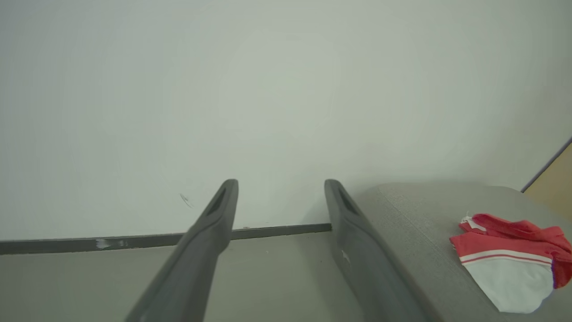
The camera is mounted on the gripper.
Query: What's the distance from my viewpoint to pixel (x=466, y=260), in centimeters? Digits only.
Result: 39.9
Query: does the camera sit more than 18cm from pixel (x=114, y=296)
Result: Yes
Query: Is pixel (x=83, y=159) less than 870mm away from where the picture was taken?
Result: Yes
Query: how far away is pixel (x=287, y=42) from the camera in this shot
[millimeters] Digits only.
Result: 422
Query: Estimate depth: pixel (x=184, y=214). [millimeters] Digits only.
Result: 579
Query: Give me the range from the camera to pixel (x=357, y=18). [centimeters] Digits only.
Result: 43.9
